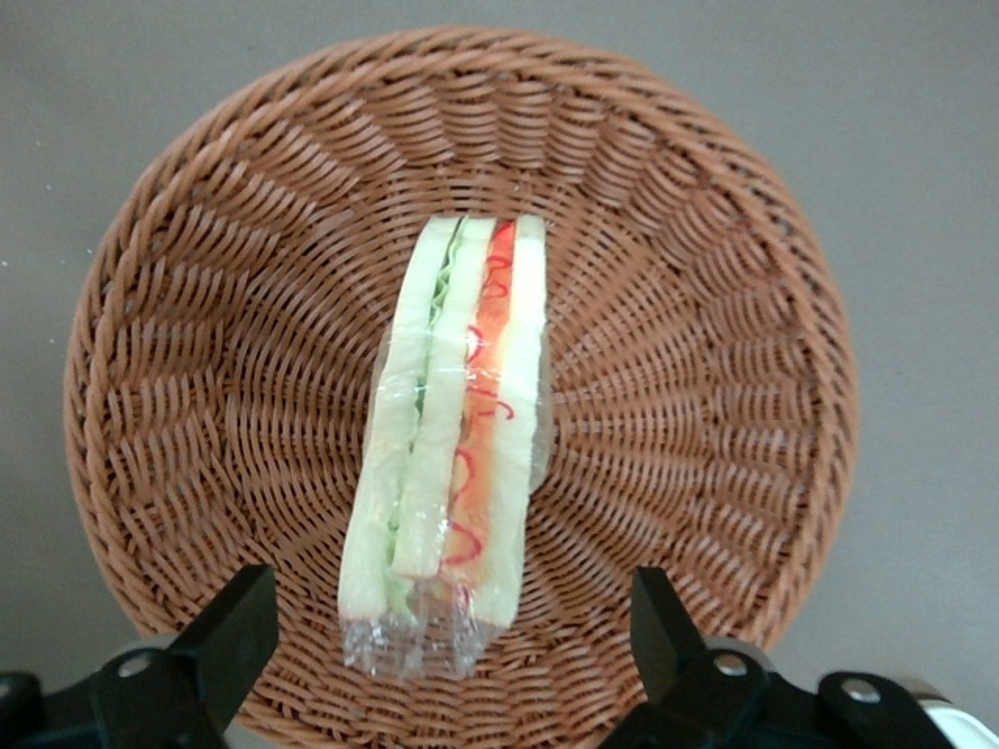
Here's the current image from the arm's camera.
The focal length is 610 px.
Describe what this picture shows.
A sandwich in clear plastic wrap lies in a round brown wicker basket on a grey surface, with two black gripper jaws at the bottom of the view.

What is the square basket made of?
The basket is actually round, and it looks like woven wicker.

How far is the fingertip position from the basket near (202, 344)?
roughly 155 millimeters

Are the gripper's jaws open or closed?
The gripper's jaws are open, spread wide apart.

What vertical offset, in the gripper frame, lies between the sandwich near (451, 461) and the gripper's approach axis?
Just 29 millimeters up.

